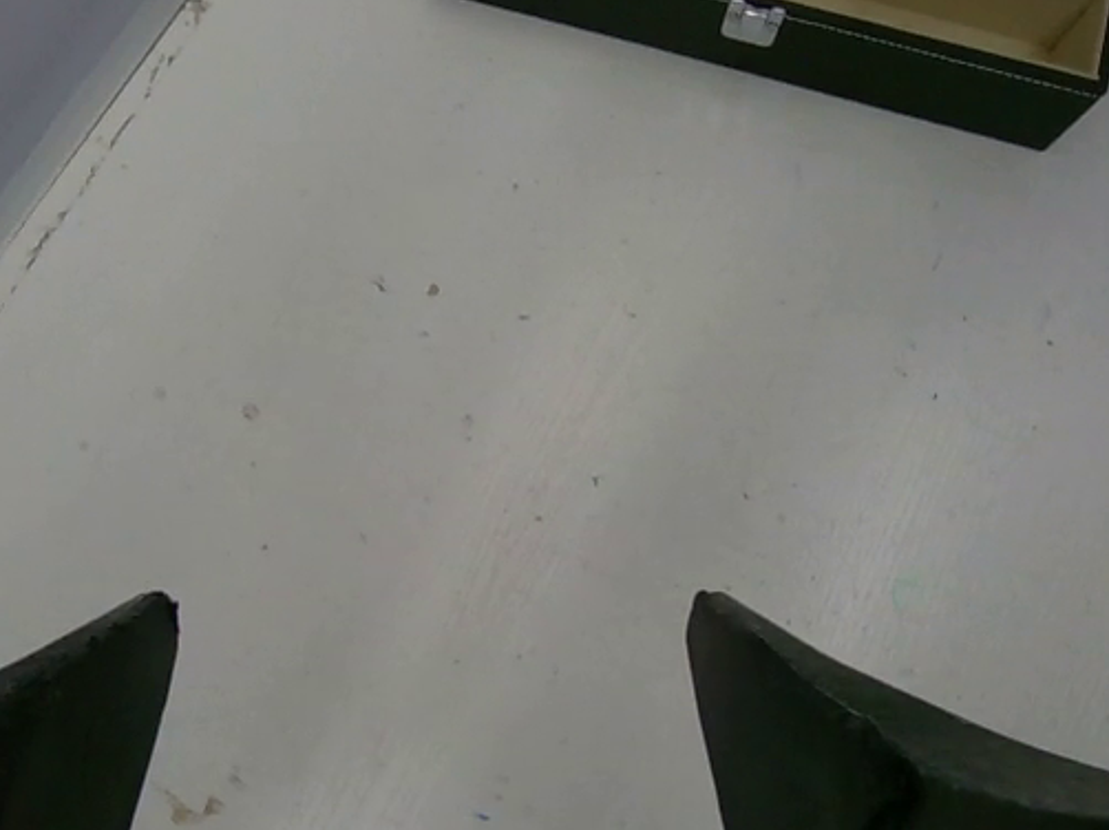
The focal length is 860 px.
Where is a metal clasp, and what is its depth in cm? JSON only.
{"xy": [750, 23], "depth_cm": 42.6}
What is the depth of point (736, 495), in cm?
40.6
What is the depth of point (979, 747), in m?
0.082
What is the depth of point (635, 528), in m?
0.403
